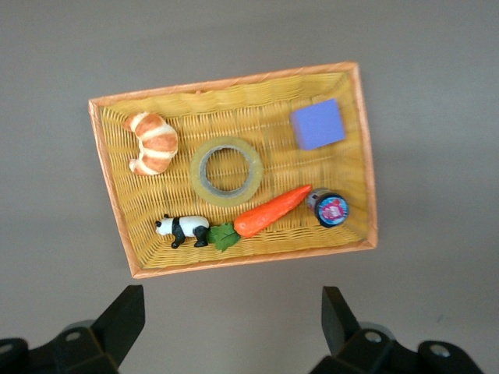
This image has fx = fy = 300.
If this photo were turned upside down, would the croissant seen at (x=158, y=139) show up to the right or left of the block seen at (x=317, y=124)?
right
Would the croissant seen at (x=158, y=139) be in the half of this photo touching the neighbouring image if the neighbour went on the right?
no
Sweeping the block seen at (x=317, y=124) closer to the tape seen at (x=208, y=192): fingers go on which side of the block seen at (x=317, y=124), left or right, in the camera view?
right
